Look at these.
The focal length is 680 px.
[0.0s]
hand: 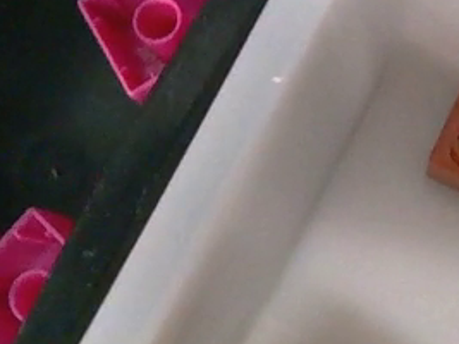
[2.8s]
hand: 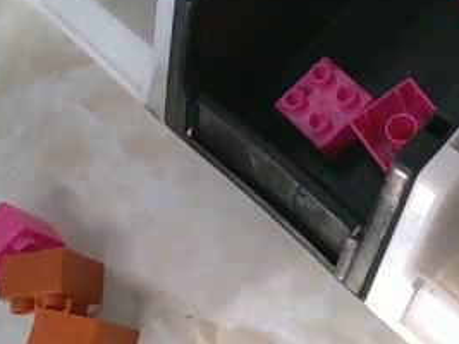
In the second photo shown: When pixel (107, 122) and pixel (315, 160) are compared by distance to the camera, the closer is pixel (315, 160).
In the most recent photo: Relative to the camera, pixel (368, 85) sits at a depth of 30.3 cm.
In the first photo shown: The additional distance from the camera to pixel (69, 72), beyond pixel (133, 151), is 9.0 cm.
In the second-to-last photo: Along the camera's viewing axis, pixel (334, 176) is 18.4 cm out.
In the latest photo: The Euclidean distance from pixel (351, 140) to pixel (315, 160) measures 1.9 cm.
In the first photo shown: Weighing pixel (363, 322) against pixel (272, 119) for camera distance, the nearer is pixel (272, 119).
